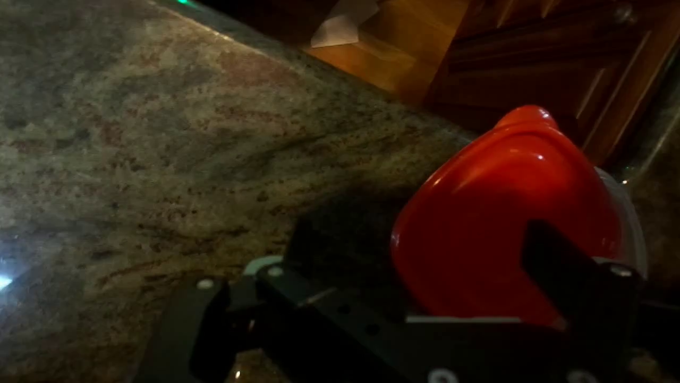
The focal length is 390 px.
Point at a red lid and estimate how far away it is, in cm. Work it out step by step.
Pixel: (520, 177)
Edges: (423, 307), (591, 165)
Span in pixels = √((591 − 423)² + (307 − 165)²) = 220 px
Real span ≈ 15.9 cm
Distance from the camera = focal length × real span / span in pixels = 390 × 15.9 / 220 = 28.2 cm
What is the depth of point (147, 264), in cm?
35.7
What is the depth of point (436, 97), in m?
1.151
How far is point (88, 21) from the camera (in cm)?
30.3
